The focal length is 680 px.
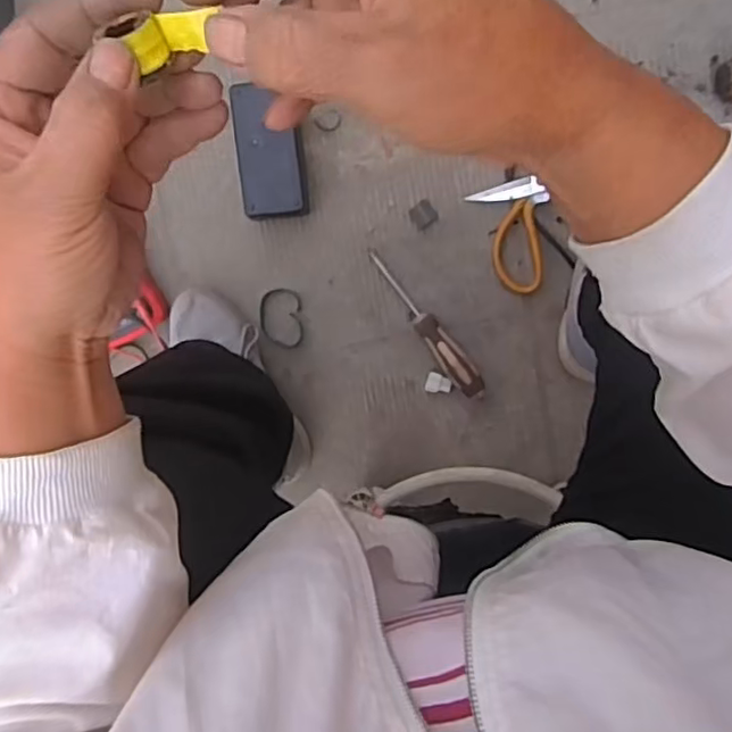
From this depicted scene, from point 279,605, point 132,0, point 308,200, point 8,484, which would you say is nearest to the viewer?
point 132,0

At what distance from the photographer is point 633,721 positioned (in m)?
0.22

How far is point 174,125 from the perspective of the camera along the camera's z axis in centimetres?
26.4

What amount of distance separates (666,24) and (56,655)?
82.5 cm

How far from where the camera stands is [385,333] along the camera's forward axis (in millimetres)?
796

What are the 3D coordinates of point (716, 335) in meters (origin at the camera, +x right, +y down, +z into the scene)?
(0.119, -0.010, 0.229)

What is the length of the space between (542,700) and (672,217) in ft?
0.57

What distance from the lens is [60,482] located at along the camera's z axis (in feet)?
0.87

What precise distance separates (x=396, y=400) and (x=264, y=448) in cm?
17.4

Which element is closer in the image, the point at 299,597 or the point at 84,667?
the point at 84,667

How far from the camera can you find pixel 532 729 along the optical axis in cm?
23.8

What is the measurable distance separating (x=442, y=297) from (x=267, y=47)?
61.3cm

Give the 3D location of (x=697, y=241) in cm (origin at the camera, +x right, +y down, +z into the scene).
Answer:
(10.9, -4.1, 22.1)

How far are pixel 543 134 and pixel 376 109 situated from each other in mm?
53

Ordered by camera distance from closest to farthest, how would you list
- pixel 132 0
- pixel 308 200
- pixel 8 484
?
pixel 132 0 < pixel 8 484 < pixel 308 200

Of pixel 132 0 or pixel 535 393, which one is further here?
pixel 535 393

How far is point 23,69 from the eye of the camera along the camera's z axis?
230 millimetres

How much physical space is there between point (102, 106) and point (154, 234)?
0.64 meters

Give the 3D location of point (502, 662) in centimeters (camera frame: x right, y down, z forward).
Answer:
(5.5, 11.8, 26.9)

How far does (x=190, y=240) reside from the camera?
80.5 cm

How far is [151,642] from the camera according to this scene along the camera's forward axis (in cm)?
29.8

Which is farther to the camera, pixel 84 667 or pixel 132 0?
pixel 84 667

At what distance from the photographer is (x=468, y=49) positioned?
19.1cm
